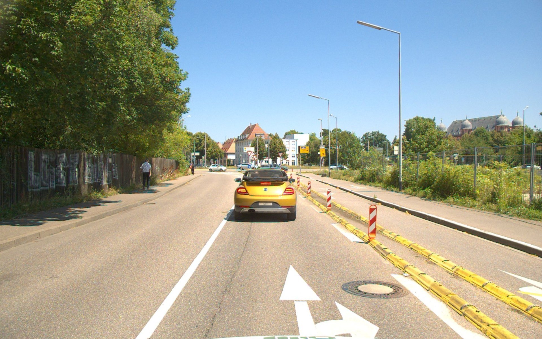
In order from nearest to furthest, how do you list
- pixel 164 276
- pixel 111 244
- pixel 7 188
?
pixel 164 276, pixel 111 244, pixel 7 188

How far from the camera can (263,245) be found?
908 cm

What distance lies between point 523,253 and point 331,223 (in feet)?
17.0

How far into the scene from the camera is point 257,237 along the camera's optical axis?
10.1 m

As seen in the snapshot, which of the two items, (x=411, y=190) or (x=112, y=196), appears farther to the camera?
(x=411, y=190)

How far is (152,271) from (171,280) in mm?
719

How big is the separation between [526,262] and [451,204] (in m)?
9.39

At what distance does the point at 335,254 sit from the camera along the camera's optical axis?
8303mm

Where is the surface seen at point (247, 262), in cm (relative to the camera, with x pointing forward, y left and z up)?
(749, 46, -150)

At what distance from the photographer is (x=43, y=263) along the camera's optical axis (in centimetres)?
766

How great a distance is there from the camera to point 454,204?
55.4 feet

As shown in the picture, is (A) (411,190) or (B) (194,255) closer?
(B) (194,255)

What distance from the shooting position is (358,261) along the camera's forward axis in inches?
302

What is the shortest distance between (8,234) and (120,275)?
4957mm

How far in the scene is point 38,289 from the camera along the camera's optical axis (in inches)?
236

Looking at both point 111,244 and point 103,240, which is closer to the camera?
point 111,244

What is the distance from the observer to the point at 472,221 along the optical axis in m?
12.5

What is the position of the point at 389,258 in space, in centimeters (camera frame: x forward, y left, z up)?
(784, -197, -150)

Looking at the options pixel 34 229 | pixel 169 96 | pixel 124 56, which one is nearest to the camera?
pixel 34 229

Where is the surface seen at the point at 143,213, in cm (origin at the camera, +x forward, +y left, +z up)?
(1562, 451, -153)

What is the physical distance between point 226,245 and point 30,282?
370 cm

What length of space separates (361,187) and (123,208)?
1749 centimetres

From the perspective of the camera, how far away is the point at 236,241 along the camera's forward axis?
9.58m
